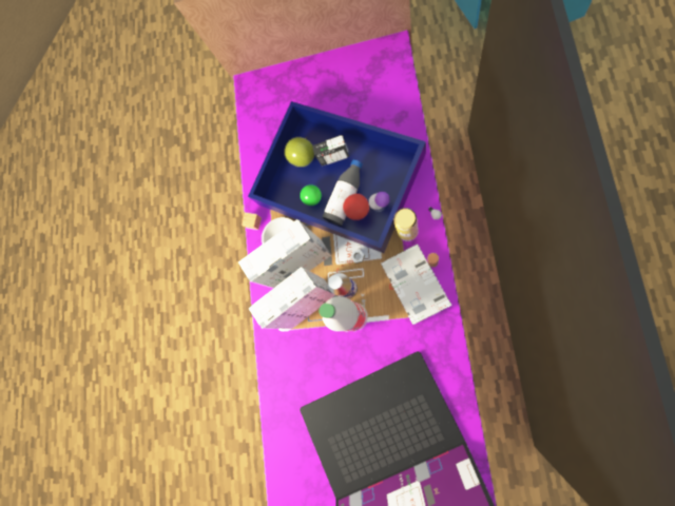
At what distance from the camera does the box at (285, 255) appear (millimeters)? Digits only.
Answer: 951
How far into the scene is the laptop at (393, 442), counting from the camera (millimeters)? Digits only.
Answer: 1017
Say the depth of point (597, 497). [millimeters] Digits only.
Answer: 1000
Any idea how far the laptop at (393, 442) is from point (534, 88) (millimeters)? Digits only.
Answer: 896
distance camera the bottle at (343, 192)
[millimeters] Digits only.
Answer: 1114
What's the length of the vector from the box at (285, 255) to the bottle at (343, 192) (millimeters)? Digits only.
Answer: 269
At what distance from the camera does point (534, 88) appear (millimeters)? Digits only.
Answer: 959
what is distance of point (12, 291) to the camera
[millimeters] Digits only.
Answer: 2322
